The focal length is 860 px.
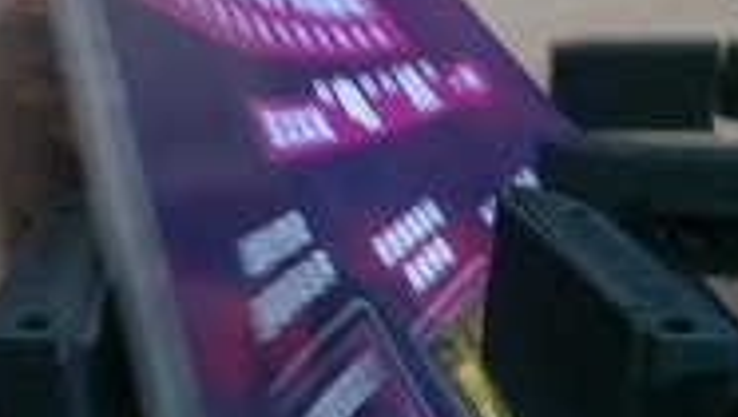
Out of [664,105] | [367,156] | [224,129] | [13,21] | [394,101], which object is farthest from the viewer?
[664,105]

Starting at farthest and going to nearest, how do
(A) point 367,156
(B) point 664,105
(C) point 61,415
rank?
1. (B) point 664,105
2. (A) point 367,156
3. (C) point 61,415

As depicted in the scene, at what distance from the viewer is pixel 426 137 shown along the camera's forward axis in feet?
0.622

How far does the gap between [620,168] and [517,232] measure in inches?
2.89

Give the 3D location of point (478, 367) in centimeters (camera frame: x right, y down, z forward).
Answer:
(1.6, 2.4, 13.6)

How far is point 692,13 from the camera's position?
362 millimetres

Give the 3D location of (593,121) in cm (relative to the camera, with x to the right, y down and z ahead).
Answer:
(5.8, -2.3, 24.4)

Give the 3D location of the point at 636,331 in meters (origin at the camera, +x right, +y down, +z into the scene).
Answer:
(0.021, 0.010, 0.075)

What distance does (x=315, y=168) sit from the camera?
5.40 inches

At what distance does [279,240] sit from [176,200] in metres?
0.020

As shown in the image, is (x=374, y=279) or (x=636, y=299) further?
(x=374, y=279)

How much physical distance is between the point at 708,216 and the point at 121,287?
0.376ft

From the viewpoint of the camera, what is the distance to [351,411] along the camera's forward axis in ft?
0.324

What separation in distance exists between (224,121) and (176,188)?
2.4cm

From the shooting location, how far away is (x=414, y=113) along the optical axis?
0.635 ft

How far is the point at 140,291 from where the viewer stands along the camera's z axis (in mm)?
81

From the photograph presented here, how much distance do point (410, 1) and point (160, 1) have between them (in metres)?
0.130

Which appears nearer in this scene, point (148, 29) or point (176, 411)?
point (176, 411)

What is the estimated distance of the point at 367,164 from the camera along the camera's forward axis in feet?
0.532

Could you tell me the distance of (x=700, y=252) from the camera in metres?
0.164

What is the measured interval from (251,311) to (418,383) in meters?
0.031

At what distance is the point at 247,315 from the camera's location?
0.093 m

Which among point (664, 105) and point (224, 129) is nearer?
point (224, 129)
